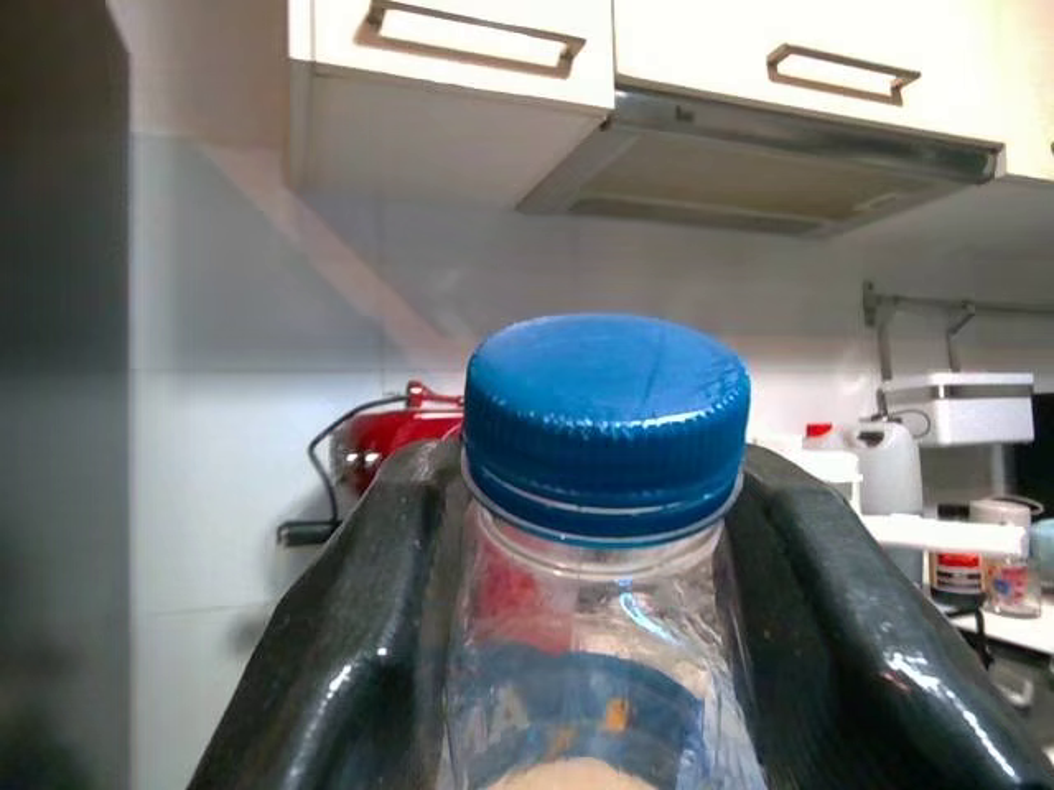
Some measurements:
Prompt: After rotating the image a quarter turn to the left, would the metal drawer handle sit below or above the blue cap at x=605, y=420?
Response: above

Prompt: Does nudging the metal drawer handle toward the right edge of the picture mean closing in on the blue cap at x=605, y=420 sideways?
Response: no

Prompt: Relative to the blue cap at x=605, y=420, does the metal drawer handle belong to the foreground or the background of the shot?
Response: the background

